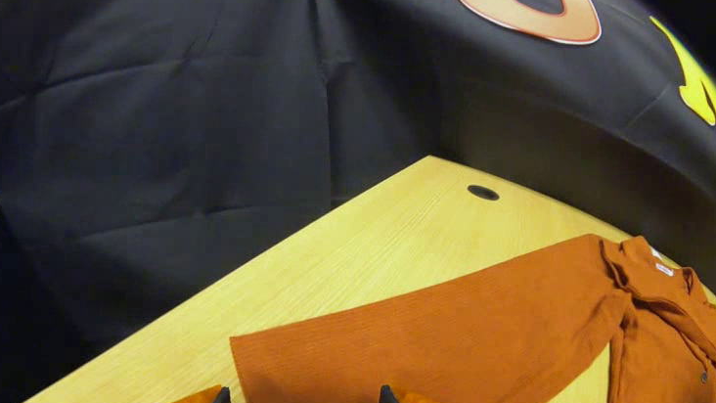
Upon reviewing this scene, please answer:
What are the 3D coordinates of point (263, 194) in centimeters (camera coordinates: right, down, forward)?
(-18.6, -2.1, 60.4)

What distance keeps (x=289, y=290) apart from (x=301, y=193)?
44.3cm

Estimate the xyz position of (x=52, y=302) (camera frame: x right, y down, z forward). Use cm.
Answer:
(-68.9, 21.0, 41.7)

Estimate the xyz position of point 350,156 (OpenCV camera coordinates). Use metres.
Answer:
(-0.013, -0.110, 0.656)

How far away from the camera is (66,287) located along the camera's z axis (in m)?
0.434

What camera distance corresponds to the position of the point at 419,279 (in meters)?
0.243

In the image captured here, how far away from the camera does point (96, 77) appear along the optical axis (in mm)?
368

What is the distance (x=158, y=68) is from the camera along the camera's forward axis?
1.404ft

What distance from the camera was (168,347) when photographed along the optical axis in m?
0.147

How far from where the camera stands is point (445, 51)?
19.38 inches

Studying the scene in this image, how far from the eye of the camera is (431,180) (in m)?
0.472

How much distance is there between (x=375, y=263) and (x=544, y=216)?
0.324 metres

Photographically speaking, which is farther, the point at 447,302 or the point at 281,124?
the point at 281,124

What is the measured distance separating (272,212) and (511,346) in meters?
0.536

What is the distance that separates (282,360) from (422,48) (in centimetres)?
58.5

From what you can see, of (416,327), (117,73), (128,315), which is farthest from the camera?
(128,315)

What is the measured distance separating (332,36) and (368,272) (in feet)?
1.778

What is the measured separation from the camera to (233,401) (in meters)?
0.123

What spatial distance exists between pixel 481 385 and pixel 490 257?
0.161 metres

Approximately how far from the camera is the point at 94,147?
1.344 feet

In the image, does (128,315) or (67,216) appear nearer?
(67,216)

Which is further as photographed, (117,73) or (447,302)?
(117,73)

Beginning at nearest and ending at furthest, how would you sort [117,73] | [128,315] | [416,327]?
[416,327] → [117,73] → [128,315]
